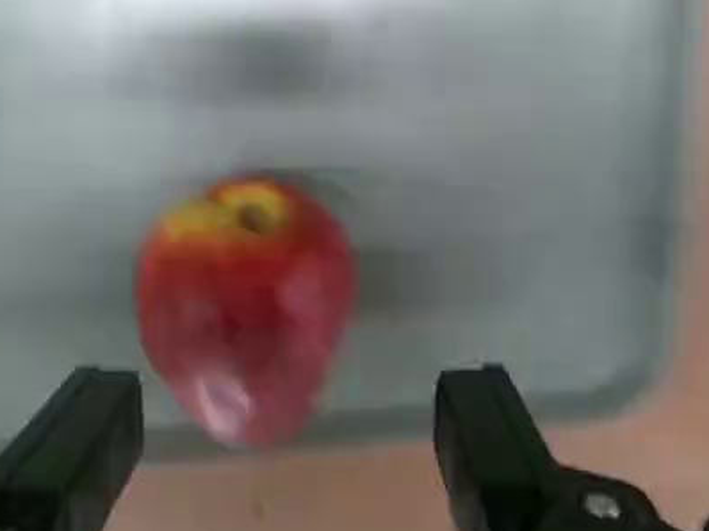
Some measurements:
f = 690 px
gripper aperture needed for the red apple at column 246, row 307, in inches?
Approx. 2.7 inches
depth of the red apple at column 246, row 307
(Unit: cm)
Approx. 20.6 centimetres
